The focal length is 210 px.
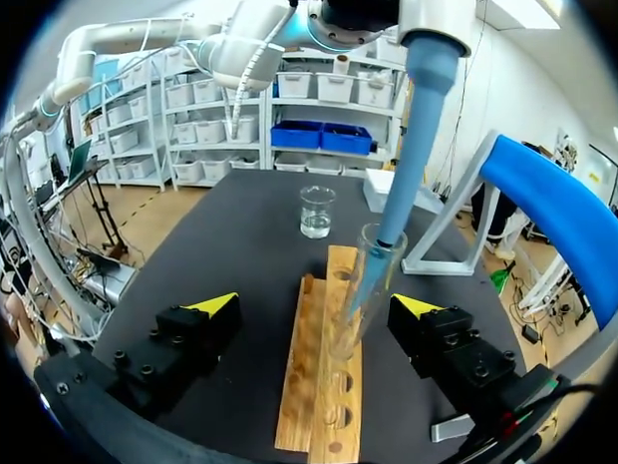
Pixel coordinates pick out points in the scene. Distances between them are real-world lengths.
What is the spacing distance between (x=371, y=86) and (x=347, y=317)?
5.691 ft

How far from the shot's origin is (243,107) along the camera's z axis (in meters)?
1.934

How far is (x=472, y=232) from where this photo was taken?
1.783 m

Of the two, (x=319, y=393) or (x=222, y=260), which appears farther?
(x=222, y=260)

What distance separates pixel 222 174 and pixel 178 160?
2.406 feet

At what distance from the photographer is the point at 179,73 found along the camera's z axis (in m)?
1.366

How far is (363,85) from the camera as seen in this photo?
1.311 metres

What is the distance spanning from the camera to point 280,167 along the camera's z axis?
1878 millimetres

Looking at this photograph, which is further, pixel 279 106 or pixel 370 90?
pixel 279 106

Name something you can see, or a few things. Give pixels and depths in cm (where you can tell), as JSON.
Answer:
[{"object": "beaker", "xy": [317, 213]}, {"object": "wooden rack", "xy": [319, 390], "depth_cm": 12.7}, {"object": "clear test tube", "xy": [354, 307]}]

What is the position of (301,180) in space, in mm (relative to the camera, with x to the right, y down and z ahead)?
(-23, -156, 621)

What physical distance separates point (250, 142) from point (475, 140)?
8.576ft

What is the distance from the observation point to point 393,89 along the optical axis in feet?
5.221

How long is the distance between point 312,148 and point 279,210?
135.8 centimetres

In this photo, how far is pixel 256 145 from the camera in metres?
1.736

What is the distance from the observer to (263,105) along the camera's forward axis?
4.961 ft

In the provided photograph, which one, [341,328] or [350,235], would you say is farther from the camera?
[350,235]

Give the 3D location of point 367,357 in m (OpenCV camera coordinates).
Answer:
(0.071, 0.158, 0.223)
